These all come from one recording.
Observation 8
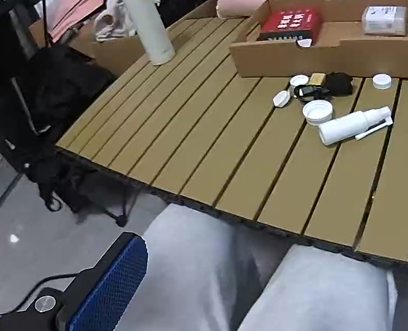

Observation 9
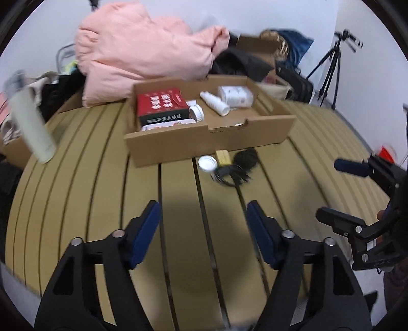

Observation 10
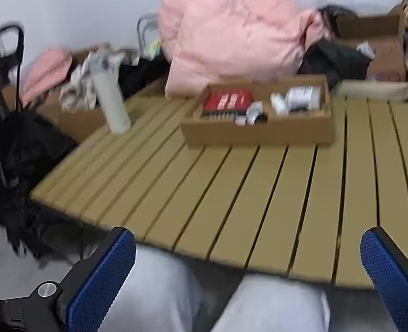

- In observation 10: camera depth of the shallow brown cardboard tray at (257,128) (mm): 542
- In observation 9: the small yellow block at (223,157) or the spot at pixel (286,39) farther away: spot at pixel (286,39)
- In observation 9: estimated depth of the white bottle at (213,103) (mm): 353
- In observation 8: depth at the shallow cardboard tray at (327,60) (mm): 443
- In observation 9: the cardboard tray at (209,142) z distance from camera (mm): 251
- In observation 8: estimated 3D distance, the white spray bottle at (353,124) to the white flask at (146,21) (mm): 509
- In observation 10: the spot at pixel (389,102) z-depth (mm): 598
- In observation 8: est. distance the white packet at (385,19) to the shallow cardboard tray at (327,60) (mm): 161
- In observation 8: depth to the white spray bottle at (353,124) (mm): 355
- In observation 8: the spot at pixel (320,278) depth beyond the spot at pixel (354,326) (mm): 43
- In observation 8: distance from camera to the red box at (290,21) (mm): 574
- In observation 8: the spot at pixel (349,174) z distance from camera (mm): 339
